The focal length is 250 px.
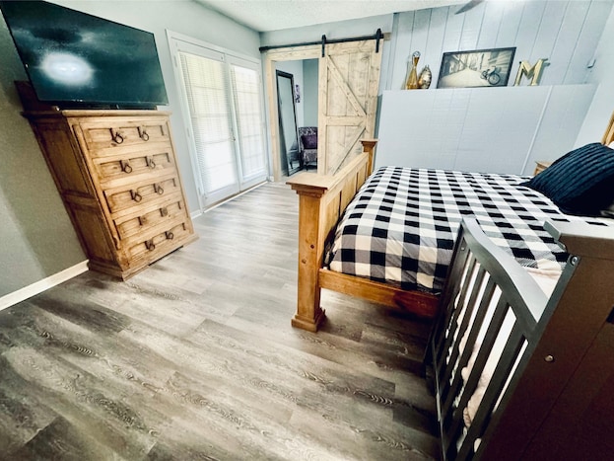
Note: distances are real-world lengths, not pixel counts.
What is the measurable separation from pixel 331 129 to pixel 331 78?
73 centimetres

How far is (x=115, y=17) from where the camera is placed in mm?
2189

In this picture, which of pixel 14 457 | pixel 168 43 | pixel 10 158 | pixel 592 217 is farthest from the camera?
pixel 168 43

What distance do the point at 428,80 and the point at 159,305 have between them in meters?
3.82

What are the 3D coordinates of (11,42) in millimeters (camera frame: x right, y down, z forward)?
(-1966, -1244, 1661)

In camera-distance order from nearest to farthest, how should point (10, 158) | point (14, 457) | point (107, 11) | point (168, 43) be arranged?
1. point (14, 457)
2. point (10, 158)
3. point (107, 11)
4. point (168, 43)

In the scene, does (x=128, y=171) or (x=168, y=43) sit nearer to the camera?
(x=128, y=171)

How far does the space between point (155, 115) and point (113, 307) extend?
156cm

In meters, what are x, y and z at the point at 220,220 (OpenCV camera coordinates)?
(-1.13, -0.13, 3.24)

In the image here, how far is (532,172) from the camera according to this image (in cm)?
294

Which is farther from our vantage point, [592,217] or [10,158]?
[10,158]

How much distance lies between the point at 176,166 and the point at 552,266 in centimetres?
276

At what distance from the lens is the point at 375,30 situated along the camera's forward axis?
340 cm

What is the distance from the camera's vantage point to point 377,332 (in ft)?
5.24

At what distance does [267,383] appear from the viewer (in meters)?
1.29

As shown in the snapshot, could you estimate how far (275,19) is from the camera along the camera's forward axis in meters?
3.43

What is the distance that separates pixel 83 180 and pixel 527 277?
8.27 feet

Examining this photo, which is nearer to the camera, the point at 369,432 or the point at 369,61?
the point at 369,432

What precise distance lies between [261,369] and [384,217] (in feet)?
3.49

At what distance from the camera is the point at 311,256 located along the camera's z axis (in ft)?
4.63

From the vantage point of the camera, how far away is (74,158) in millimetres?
1761

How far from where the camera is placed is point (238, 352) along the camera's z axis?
4.79ft

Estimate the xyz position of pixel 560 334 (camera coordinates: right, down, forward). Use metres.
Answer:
(0.42, 0.17, 0.42)
